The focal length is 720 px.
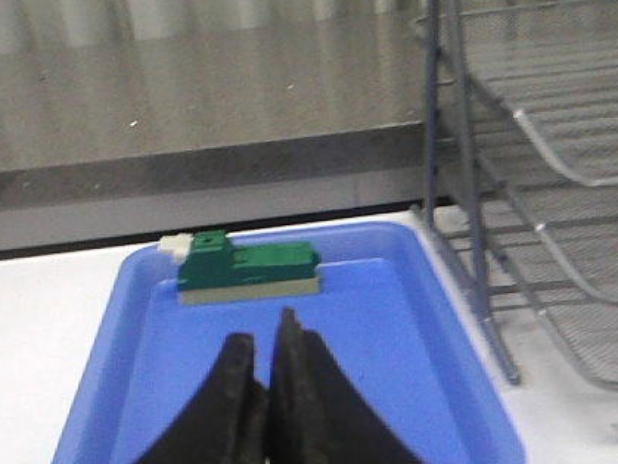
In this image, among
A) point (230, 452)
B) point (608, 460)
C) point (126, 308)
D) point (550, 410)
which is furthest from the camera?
point (126, 308)

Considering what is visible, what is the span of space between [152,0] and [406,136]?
2.112ft

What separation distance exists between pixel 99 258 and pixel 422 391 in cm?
36.3

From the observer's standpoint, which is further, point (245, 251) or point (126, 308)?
point (245, 251)

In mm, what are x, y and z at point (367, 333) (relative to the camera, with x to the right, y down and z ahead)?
(44, 76, 546)

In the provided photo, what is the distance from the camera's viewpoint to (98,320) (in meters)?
0.598

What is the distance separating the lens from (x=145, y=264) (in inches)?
24.66

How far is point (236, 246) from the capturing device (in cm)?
62.0

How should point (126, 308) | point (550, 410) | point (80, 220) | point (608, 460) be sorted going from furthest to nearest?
1. point (80, 220)
2. point (126, 308)
3. point (550, 410)
4. point (608, 460)

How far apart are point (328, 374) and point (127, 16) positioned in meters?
1.197

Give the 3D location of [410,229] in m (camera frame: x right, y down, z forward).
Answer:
(0.089, -0.003, 0.639)

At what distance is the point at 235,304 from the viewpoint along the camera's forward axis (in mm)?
601

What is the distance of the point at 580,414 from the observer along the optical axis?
457mm

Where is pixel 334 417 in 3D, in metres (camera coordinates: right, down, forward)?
(0.003, 0.023, 0.090)

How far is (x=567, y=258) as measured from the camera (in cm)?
40.7

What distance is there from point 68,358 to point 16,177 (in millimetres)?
217

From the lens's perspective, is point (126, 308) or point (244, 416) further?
point (126, 308)

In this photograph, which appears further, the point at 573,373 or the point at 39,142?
the point at 39,142

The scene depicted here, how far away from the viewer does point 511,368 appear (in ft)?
1.602

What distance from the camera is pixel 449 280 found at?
606mm

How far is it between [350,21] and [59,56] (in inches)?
18.55

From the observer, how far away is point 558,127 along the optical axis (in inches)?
18.64

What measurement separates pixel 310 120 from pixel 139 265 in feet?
0.771
